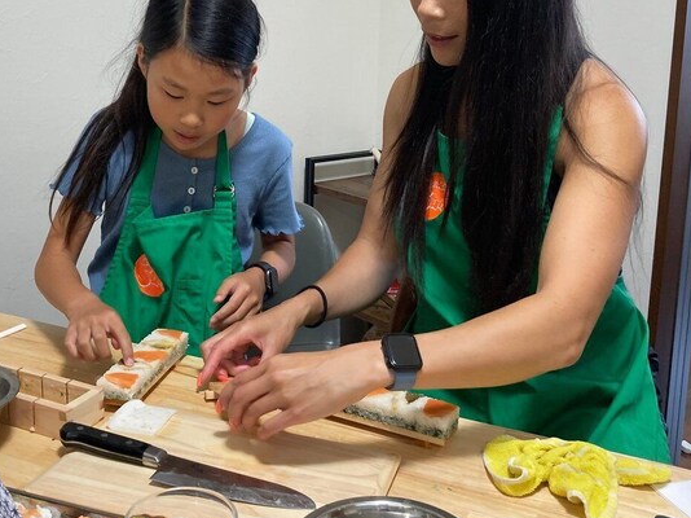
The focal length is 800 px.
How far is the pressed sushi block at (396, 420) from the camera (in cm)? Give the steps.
Opposite edges: (349, 405), (454, 432)
Actual size parallel to the image plane ≈ 14.4 cm
Apparent size = sqrt((454 - 349)^2 + (432 - 405)^2) = 108 px
Distance = focal length * actual size / apparent size = 800 * 14.4 / 108 = 106.7 cm
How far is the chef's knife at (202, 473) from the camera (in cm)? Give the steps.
Opposite edges: (59, 430), (313, 509)
Actual size parallel to the image plane ≈ 31.3 cm
Apparent size = sqrt((313 - 59)^2 + (509 - 430)^2) = 266 px
Distance = focal length * actual size / apparent size = 800 * 31.3 / 266 = 94.1 cm
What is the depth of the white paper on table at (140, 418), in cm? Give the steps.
Opposite edges: (106, 426), (175, 410)
Actual size parallel to the image plane ≈ 9.4 cm
Apparent size = sqrt((175 - 106)^2 + (426 - 410)^2) = 71 px
Distance = focal length * actual size / apparent size = 800 * 9.4 / 71 = 105.9 cm
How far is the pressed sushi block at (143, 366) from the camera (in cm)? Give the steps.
Opposite edges: (105, 402), (181, 331)
Actual size parallel to the image plane ≈ 15.4 cm
Apparent size = sqrt((181 - 105)^2 + (402 - 331)^2) = 104 px
Distance = focal length * actual size / apparent size = 800 * 15.4 / 104 = 118.5 cm
